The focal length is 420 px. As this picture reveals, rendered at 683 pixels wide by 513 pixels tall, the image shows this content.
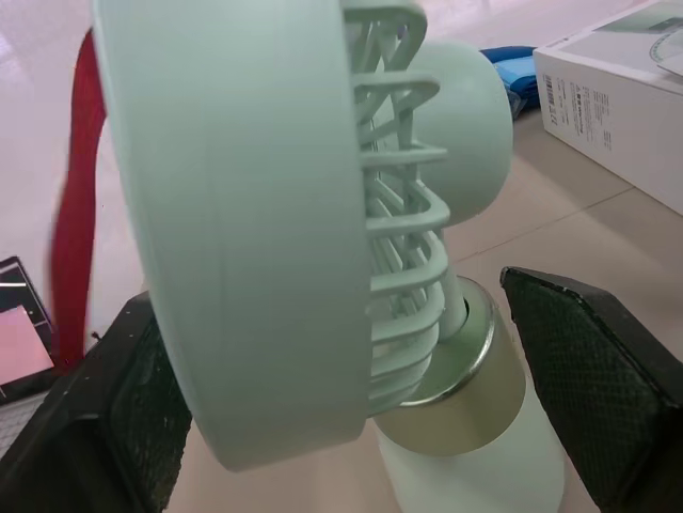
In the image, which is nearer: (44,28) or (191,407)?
(191,407)

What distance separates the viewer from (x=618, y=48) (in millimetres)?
327

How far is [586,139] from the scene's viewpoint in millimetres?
362

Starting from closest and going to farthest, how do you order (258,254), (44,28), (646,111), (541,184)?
(258,254)
(646,111)
(541,184)
(44,28)

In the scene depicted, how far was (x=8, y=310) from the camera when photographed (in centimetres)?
54.1

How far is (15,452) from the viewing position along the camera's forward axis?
52 mm

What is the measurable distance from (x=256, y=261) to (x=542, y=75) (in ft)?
1.405

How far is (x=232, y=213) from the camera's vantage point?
52 mm

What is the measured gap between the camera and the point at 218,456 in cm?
6.6

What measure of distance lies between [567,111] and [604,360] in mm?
378

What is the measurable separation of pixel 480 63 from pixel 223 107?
0.073 metres

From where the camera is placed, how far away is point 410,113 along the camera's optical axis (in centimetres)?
7.3

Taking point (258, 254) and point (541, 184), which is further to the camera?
point (541, 184)

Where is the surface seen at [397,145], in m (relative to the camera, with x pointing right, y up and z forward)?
(0.010, 0.020, 0.076)

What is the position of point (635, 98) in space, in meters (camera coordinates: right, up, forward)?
(0.201, 0.106, 0.284)

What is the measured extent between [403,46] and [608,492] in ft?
0.256

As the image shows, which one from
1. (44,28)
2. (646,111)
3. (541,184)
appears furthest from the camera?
(44,28)

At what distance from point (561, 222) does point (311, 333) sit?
0.313m

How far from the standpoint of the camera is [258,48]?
51mm

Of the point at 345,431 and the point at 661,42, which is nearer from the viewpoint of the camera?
the point at 345,431

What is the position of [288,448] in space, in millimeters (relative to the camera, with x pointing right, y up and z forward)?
(-9, -32, 69)

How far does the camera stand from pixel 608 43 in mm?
339

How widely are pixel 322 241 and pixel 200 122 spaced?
21 mm
